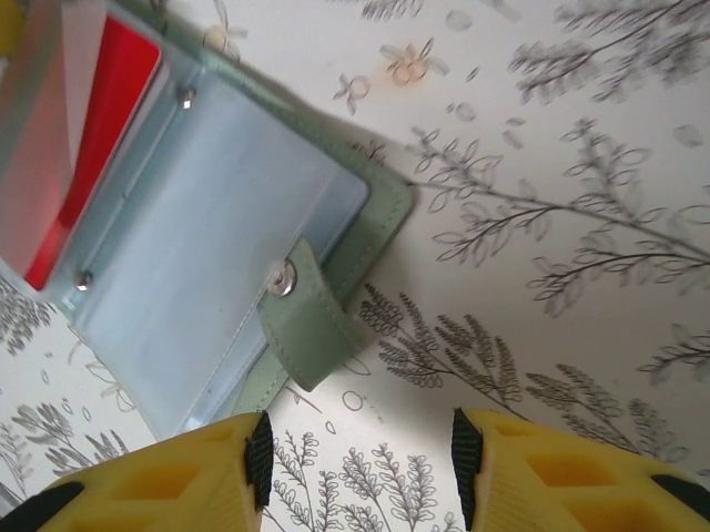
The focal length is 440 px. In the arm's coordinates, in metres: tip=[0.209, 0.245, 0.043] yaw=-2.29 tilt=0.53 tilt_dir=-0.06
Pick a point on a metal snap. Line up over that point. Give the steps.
Metal snap: at (286, 282)
Where the gripper would land: (400, 387)
Gap right in the image: about -0.026 m
Gap up in the image: about 0.032 m
Image right, in the arm's axes = (cos(yaw), sin(yaw)) = (cos(-2.29), sin(-2.29)) = (-0.659, -0.752)
Image up, in the arm's axes = (-sin(yaw), cos(yaw)) = (0.752, -0.659)
Move = gap right * image right + gap up * image up = -0.026 * (-0.659, -0.752) + 0.032 * (0.752, -0.659) = (0.041, -0.002) m
Target = tip + move = (0.209, 0.245) + (0.041, -0.002) = (0.250, 0.243) m
Distance to move = sqrt(0.041^2 + (-0.002)^2) = 0.041 m
Lined up before moving (within 0.02 m)? 0.041 >= 0.02, so no
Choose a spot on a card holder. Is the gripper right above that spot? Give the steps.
Card holder: at (223, 198)
Where the gripper would land: (400, 387)
Gap right in the image: about -0.053 m
Gap up in the image: about 0.056 m
Image right, in the arm's axes = (cos(yaw), sin(yaw)) = (cos(-2.29), sin(-2.29)) = (-0.659, -0.752)
Image up, in the arm's axes = (-sin(yaw), cos(yaw)) = (0.752, -0.659)
Move = gap right * image right + gap up * image up = -0.053 * (-0.659, -0.752) + 0.056 * (0.752, -0.659) = (0.077, 0.003) m
Target = tip + move = (0.209, 0.245) + (0.077, 0.003) = (0.286, 0.248) m
Distance to move = sqrt(0.077^2 + 0.003^2) = 0.077 m
Lined up (within 0.02 m)? 0.077 >= 0.02, so no
